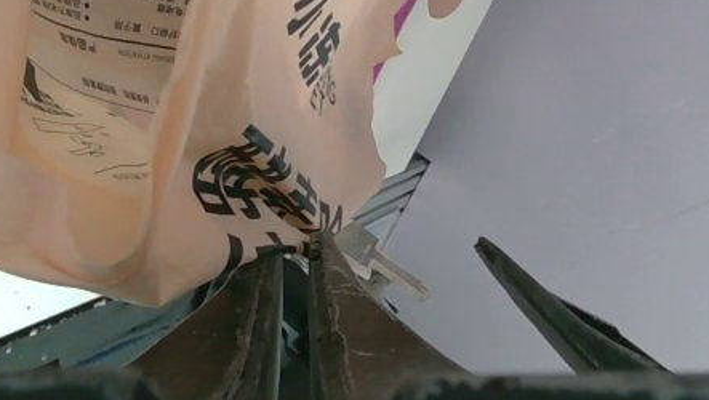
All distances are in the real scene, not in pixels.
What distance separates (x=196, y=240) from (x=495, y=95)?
0.742 metres

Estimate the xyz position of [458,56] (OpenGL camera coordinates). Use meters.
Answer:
(0.114, 0.161, -0.773)

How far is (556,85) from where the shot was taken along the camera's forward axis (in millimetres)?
796

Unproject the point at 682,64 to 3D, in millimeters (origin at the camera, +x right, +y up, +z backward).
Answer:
(337, 141, -728)

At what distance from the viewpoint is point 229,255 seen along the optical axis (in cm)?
13.5

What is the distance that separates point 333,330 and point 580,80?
0.751 m

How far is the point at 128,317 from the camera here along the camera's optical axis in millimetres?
503

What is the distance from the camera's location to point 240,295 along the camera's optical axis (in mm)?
103

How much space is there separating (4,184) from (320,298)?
0.219 feet

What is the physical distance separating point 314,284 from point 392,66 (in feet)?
1.784

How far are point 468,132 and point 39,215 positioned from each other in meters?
0.770

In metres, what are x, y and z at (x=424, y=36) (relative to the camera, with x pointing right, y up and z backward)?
(0.065, 0.156, -0.653)

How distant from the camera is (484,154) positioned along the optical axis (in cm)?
86.2

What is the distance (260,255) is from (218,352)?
44mm

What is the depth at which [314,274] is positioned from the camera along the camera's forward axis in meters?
0.116

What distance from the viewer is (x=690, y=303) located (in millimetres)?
786

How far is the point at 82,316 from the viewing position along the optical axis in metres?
0.452

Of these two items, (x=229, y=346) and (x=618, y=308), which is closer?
(x=229, y=346)

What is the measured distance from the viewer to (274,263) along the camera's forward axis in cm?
12.2

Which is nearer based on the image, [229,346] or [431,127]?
[229,346]
